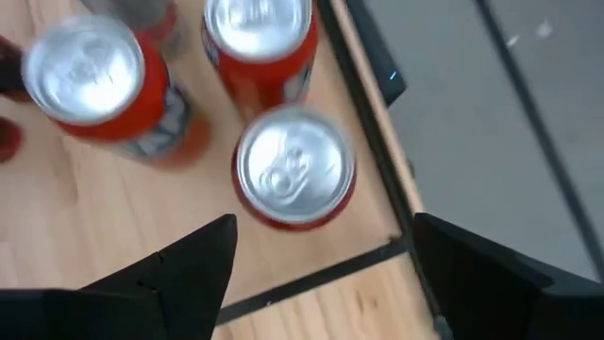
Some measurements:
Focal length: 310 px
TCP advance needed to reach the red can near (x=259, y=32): 0.08 m.
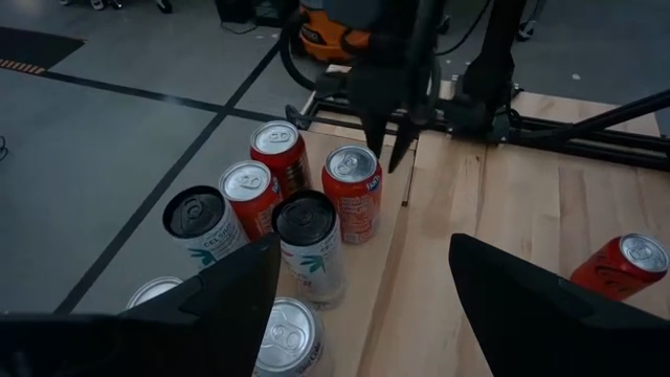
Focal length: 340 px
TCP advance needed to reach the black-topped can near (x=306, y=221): 0.16 m.
